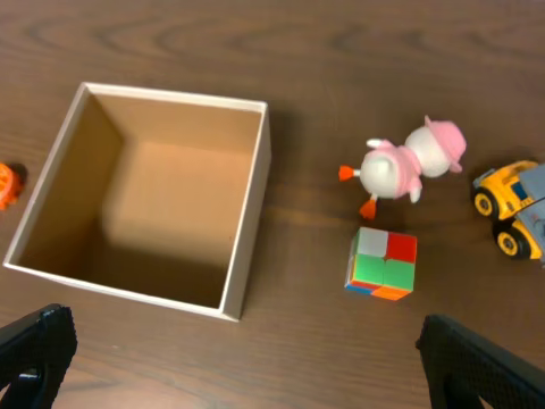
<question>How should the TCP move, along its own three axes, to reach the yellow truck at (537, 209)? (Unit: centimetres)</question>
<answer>Right by 24.9 centimeters / down by 6.3 centimeters / forward by 21.1 centimeters</answer>
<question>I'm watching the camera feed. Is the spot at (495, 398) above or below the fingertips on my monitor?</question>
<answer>Below</answer>
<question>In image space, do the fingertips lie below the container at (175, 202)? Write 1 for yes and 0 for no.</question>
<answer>1</answer>
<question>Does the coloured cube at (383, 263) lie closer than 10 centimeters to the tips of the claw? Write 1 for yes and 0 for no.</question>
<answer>0</answer>
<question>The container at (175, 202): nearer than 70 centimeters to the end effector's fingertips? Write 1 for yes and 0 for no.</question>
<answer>1</answer>
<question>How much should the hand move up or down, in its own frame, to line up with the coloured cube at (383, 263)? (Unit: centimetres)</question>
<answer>Down by 10.8 centimeters</answer>
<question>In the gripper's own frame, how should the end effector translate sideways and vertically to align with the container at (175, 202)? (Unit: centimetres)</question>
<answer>Left by 7.9 centimeters / down by 10.0 centimeters</answer>
